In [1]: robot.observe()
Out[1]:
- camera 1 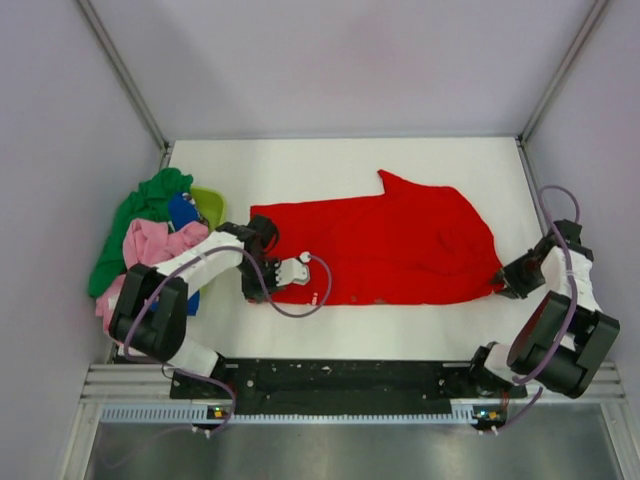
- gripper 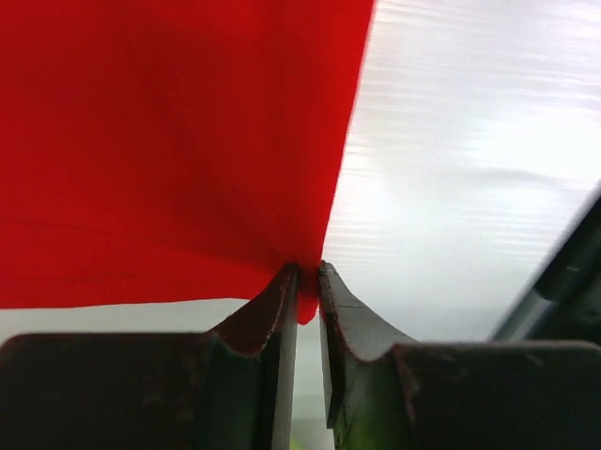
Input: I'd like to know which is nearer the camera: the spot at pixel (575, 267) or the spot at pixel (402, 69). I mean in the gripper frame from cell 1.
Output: spot at pixel (402, 69)
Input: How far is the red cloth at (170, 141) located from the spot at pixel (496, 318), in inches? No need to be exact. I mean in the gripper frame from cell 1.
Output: 8
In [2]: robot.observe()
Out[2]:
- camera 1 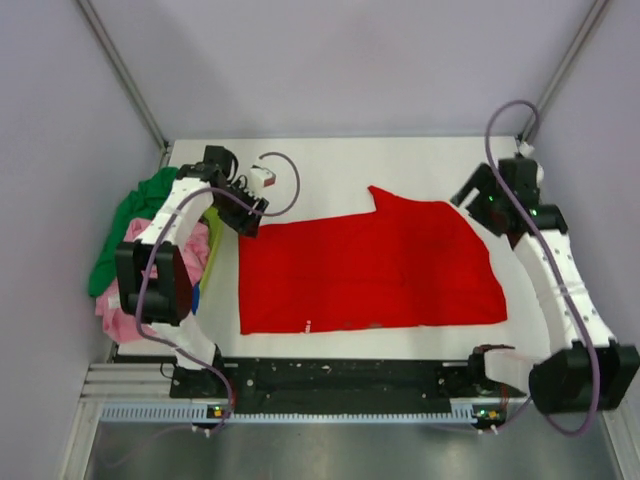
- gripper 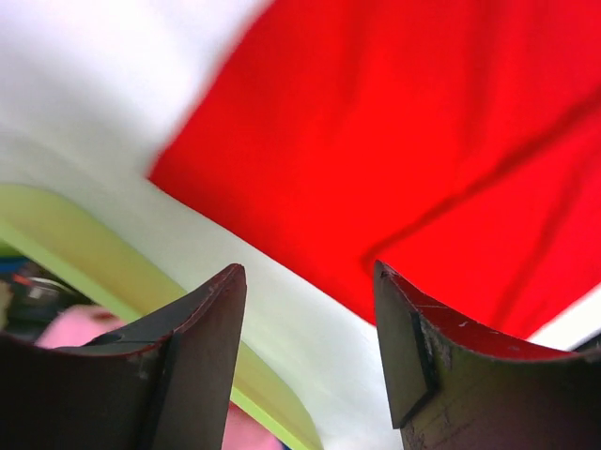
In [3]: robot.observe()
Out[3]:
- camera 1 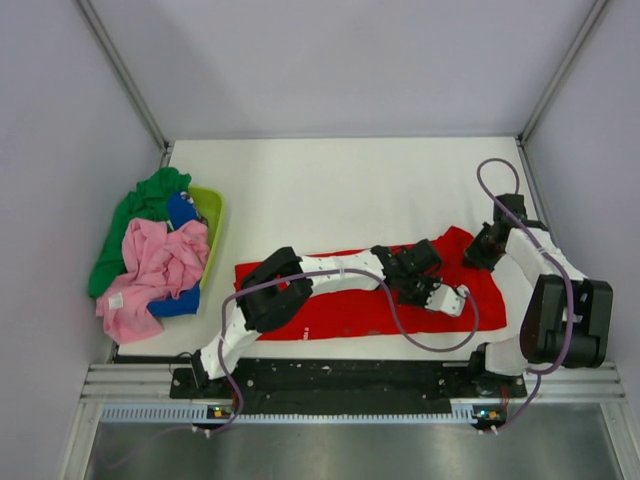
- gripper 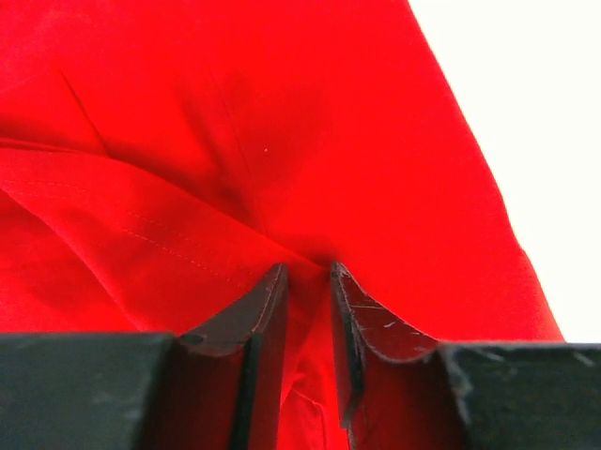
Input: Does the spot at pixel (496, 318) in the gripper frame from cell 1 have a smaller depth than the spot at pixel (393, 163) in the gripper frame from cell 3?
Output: No
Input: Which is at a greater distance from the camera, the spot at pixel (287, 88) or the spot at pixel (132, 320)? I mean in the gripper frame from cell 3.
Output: spot at pixel (132, 320)
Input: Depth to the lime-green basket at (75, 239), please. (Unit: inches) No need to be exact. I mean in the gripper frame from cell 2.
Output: 7
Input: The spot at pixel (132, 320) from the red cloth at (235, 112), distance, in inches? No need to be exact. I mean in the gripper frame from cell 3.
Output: 4
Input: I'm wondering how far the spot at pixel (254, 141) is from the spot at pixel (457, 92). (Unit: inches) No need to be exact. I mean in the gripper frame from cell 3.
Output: 3
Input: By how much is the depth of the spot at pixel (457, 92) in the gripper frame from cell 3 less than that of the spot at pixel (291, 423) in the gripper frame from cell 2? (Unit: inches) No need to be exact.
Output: 4
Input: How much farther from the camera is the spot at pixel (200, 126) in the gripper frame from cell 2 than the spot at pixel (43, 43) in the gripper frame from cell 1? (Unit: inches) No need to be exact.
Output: 4
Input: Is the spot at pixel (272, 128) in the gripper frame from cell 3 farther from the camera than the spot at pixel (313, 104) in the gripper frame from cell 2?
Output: No
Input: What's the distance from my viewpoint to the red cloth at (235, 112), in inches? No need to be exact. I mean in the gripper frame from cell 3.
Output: 5
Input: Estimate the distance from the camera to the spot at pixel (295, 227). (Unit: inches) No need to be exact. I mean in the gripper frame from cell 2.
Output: 10
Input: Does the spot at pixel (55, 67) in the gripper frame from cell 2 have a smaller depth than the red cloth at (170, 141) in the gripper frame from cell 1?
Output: No
